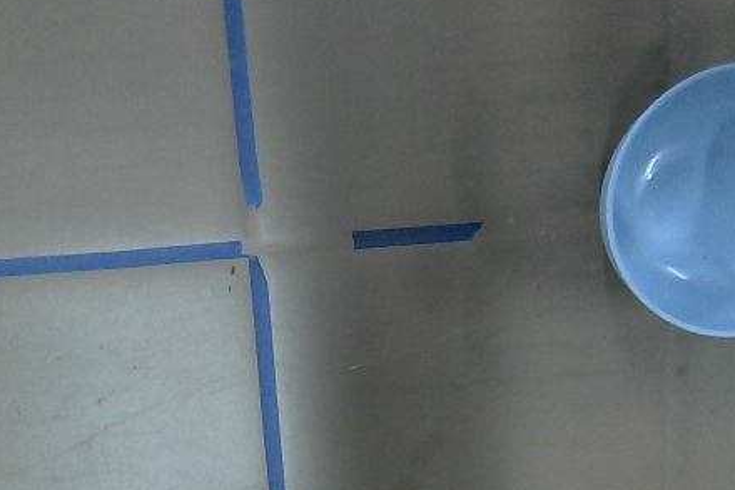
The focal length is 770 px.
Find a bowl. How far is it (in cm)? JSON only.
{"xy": [725, 181], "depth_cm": 43.2}
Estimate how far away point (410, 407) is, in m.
0.462
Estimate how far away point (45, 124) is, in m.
0.433
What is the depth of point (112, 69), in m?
0.428
